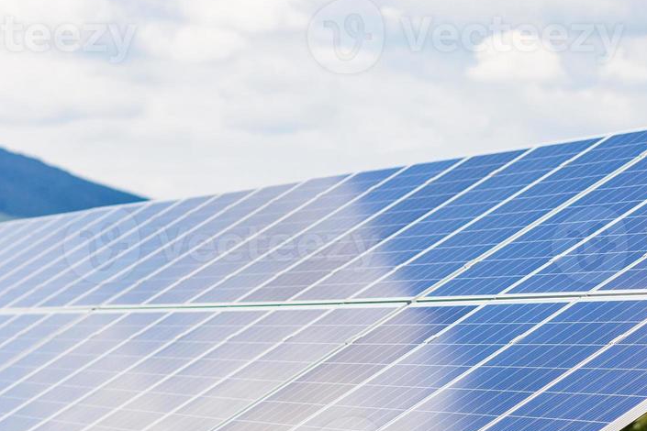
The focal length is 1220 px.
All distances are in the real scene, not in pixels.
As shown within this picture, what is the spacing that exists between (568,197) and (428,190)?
2.80 meters

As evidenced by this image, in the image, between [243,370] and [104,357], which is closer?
[243,370]

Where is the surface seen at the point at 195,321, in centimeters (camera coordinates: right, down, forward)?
(-143, 119, 1377)

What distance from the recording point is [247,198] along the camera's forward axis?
61.1ft

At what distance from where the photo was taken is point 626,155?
13.0 m

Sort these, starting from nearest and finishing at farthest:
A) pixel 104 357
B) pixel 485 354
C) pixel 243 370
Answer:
1. pixel 485 354
2. pixel 243 370
3. pixel 104 357

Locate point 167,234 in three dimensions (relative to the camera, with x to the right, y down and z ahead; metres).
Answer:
(-2.34, 0.29, 18.62)

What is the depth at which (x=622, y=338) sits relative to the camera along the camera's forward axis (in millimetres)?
8795

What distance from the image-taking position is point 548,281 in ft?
34.9

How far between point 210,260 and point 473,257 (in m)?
5.09

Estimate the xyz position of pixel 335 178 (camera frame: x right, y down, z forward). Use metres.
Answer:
(0.18, -0.53, 17.50)

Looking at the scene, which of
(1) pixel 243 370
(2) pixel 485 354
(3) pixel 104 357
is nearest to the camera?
(2) pixel 485 354

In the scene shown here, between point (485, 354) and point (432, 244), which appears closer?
point (485, 354)

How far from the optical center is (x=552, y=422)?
7.93m

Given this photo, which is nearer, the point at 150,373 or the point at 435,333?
the point at 435,333

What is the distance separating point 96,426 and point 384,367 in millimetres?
3285

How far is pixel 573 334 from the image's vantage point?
927 cm

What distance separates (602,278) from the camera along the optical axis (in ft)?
33.6

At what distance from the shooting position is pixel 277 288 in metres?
13.8

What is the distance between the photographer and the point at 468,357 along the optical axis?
9.60m

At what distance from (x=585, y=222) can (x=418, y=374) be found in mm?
2894

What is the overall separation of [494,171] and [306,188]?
3828mm

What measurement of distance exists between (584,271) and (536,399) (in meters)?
2.43
